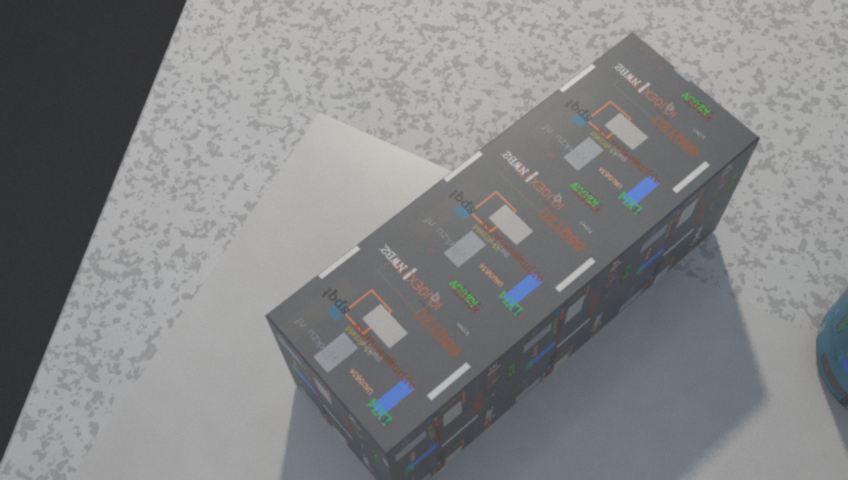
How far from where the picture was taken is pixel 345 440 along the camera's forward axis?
433 millimetres

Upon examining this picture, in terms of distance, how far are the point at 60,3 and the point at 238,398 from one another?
108.9 cm

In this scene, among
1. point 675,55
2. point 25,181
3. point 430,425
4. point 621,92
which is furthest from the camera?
point 25,181

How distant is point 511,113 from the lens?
513 millimetres

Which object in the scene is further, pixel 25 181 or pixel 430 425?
pixel 25 181

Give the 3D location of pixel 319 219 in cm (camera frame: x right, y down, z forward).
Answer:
(-4.9, -1.0, 48.9)

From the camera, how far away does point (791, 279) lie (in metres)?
0.469

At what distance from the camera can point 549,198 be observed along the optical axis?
0.398 metres

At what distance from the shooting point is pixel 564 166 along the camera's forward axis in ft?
1.325

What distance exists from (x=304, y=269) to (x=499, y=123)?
4.75 inches

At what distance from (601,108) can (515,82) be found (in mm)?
112

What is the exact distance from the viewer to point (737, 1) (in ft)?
1.769

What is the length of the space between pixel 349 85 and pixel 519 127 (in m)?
0.138

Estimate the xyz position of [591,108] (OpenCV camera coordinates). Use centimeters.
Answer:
(6.7, -5.3, 41.5)

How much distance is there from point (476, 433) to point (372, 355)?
0.083 meters

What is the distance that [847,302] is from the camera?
0.414 metres

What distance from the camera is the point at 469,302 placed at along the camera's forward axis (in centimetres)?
38.0

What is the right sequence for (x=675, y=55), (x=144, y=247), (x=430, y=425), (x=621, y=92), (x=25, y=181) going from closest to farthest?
(x=430, y=425)
(x=621, y=92)
(x=144, y=247)
(x=675, y=55)
(x=25, y=181)

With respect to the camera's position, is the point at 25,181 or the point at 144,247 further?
the point at 25,181

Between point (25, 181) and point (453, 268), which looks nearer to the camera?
point (453, 268)

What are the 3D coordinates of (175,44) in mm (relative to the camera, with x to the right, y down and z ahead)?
(-129, -101, 538)

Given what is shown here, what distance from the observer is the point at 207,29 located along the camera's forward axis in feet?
1.777
